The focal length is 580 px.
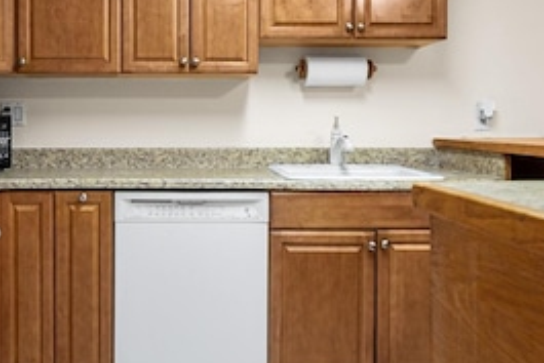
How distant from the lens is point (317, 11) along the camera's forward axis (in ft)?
8.43

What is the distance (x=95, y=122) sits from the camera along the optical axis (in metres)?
2.69

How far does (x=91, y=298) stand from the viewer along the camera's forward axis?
2.22 meters

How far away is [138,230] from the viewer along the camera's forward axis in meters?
2.22

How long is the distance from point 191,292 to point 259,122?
0.96m

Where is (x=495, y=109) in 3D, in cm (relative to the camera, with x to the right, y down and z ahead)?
(106, -37, 311)

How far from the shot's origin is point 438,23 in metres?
2.68

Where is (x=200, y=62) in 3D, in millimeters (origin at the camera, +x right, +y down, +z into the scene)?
(-318, -517, 2475)

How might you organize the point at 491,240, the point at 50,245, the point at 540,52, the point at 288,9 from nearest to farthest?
1. the point at 491,240
2. the point at 50,245
3. the point at 288,9
4. the point at 540,52

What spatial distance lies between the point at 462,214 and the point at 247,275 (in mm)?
1651

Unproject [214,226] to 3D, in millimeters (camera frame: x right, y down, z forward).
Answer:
(-234, 168, 2267)

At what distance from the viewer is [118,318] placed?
7.35ft

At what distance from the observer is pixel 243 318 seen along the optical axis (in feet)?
7.59

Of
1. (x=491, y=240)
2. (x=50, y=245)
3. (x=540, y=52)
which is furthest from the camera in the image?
(x=540, y=52)

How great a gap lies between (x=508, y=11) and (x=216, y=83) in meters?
1.48

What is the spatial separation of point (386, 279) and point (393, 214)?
0.25 meters

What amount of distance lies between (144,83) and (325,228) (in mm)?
1091

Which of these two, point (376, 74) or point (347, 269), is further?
point (376, 74)

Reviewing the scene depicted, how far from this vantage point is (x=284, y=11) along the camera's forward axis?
100 inches

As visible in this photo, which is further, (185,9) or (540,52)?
(540,52)

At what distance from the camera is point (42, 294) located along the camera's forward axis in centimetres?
218

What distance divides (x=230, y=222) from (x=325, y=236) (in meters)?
0.37

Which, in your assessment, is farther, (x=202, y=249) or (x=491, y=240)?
(x=202, y=249)
